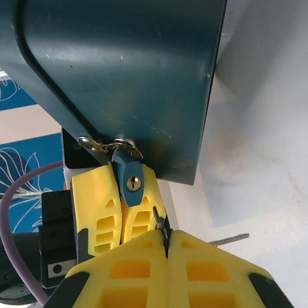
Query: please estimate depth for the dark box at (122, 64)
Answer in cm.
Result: 7.6 cm
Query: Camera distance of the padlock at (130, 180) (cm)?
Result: 13.2 cm
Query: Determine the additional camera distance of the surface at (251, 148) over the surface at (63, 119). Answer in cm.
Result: 9.3 cm
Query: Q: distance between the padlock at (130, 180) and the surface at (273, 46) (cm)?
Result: 12.2 cm
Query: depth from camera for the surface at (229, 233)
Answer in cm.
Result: 30.9 cm
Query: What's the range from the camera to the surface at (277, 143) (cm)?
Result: 17.2 cm
